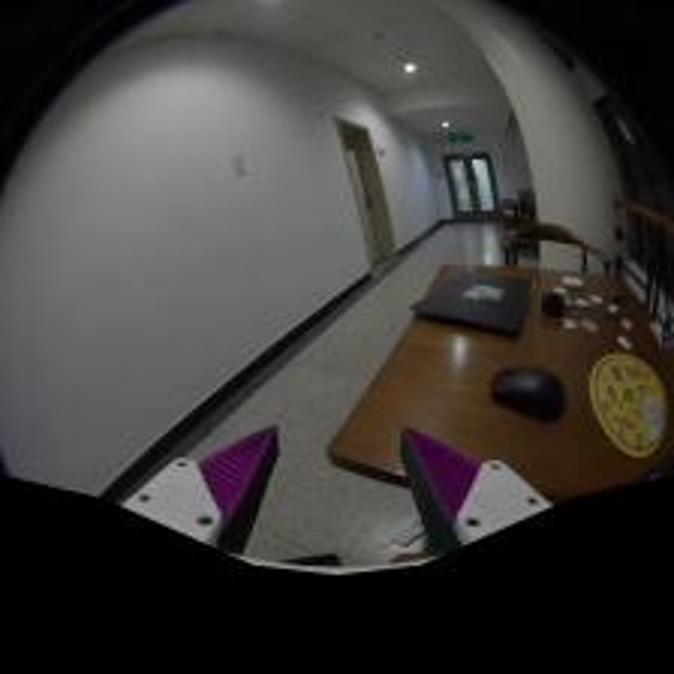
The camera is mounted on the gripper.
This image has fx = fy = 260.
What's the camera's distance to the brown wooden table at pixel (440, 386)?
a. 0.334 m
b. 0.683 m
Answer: a.
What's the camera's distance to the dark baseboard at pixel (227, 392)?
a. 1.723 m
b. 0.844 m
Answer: a.
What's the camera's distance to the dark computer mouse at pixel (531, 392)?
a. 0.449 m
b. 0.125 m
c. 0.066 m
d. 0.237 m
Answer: d.
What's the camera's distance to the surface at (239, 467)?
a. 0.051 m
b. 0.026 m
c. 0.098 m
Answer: c.
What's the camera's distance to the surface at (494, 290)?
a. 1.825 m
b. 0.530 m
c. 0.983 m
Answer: b.
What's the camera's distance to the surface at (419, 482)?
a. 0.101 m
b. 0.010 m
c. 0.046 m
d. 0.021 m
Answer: a.
